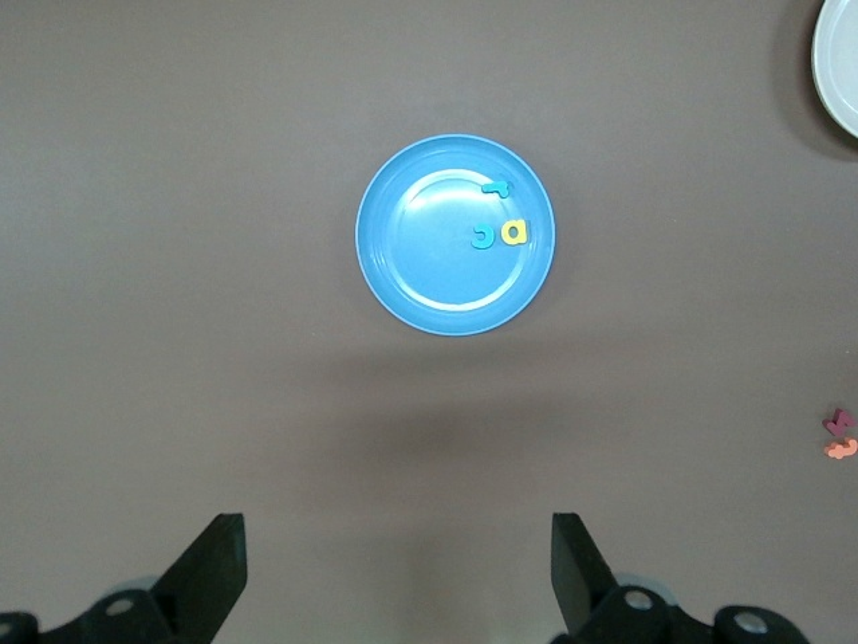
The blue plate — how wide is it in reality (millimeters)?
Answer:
about 197 millimetres
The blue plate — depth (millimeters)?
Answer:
about 534 millimetres
